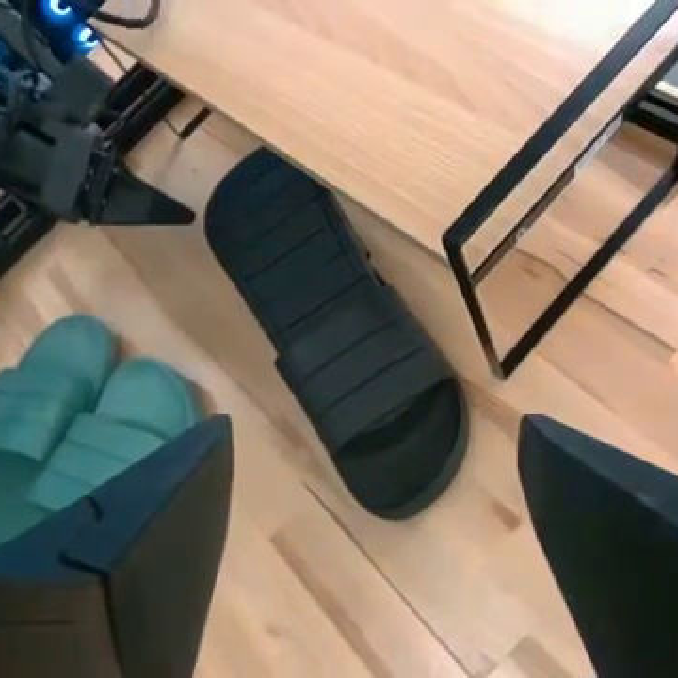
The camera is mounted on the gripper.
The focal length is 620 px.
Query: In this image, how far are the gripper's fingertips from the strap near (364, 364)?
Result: approximately 29.7 centimetres
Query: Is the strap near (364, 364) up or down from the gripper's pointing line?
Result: down
